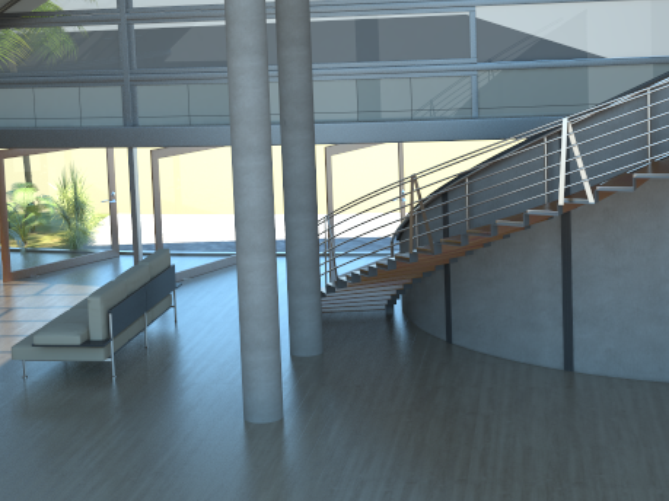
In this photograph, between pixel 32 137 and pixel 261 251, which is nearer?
pixel 261 251

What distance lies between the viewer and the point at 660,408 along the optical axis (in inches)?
486

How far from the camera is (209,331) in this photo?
15874 millimetres

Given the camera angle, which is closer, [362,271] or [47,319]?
[362,271]

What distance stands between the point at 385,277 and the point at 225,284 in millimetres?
4680

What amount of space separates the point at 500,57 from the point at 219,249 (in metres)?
5.18

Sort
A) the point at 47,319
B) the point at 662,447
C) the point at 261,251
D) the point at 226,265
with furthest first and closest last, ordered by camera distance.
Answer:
the point at 226,265 > the point at 47,319 > the point at 261,251 > the point at 662,447

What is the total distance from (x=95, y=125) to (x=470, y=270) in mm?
6941

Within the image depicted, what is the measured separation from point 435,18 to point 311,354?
5.59m

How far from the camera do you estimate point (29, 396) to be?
529 inches

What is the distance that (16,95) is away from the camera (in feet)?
62.8

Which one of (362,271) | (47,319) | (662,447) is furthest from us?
(47,319)

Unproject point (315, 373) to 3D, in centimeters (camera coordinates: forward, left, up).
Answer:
(1391, 20, -130)

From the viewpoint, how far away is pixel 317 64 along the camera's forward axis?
18.0 metres

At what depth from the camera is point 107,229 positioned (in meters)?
20.7

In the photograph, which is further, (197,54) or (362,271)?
(197,54)

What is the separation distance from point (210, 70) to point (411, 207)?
617 centimetres

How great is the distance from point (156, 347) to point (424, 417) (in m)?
4.12

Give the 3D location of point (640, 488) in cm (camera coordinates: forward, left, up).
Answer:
(1041, -241, -187)

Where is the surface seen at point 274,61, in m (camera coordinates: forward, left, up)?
(18.07, 0.84, 2.66)

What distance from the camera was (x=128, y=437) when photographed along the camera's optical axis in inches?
475

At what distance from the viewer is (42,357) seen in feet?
46.0

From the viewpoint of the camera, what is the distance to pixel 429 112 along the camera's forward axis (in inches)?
705
